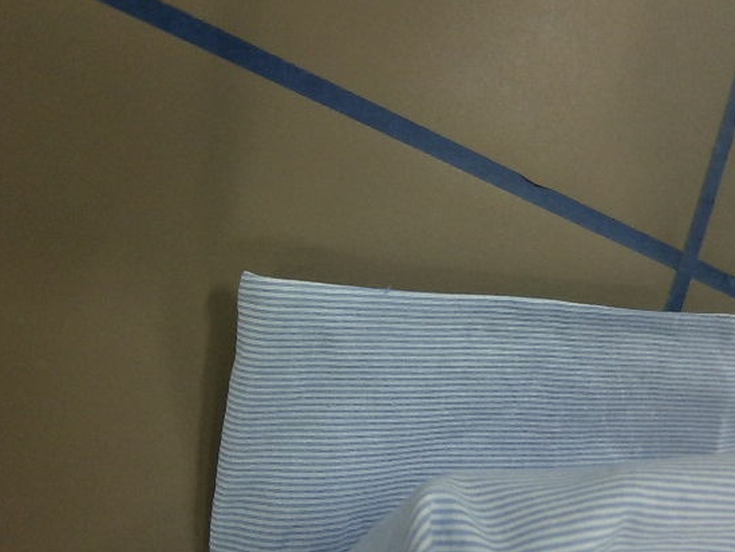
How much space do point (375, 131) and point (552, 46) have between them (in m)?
0.094

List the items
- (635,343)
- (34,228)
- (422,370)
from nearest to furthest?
(34,228) < (422,370) < (635,343)

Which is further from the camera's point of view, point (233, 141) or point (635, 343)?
point (635, 343)

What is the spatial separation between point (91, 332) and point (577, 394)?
0.205 m

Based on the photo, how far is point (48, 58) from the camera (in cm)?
22.3

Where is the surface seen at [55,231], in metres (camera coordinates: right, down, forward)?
(-0.112, -0.016, 0.225)

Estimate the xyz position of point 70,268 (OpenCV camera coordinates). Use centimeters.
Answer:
(-10.7, -0.3, 22.7)

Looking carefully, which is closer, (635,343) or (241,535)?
(241,535)

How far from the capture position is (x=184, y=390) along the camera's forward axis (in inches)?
9.43

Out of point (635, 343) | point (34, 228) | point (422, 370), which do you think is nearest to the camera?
point (34, 228)

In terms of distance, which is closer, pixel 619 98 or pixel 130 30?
pixel 130 30

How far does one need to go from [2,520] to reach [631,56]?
326 millimetres

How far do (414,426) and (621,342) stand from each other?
10.8 centimetres

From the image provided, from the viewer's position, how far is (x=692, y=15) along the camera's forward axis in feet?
0.994

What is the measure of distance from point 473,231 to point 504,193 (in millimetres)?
22

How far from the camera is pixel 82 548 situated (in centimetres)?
23.0

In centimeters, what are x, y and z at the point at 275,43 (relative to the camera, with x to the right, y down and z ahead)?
(-3.6, -9.1, 24.6)

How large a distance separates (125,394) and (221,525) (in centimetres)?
6.1

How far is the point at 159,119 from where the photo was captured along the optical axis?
23.4 cm

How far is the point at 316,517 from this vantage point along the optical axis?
0.793 feet

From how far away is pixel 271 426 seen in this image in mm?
237

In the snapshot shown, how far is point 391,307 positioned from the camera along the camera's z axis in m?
0.248

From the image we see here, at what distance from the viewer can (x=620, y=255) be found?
296 millimetres
